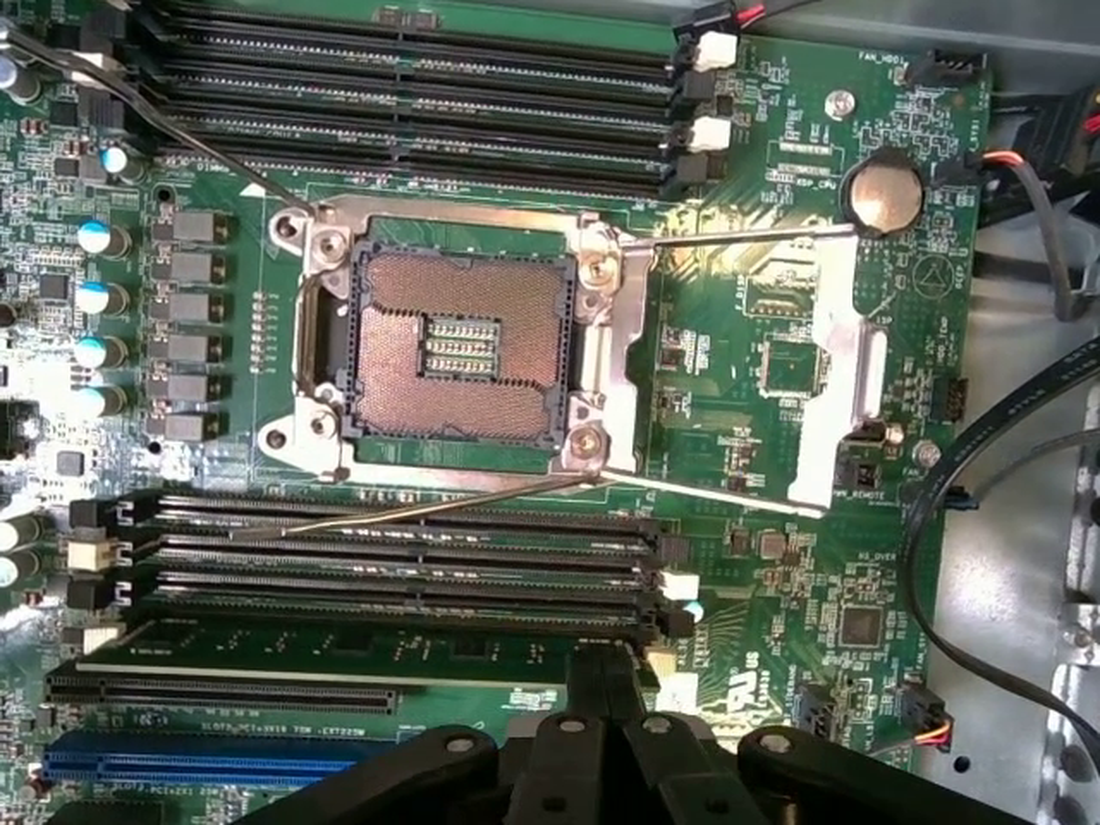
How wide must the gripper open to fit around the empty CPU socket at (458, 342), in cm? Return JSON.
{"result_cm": 5.8}
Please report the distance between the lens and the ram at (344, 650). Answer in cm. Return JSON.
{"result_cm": 16.8}
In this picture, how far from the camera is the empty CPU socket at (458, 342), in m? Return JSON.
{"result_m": 0.182}
